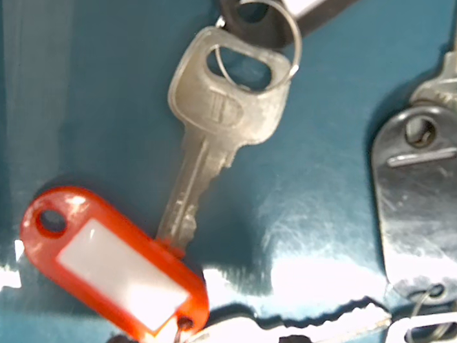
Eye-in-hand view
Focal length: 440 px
The longest measurement of the red-tagged key at <100, 257> is around 49 mm.
For the red-tagged key at <100, 257>, the width is 21 mm.
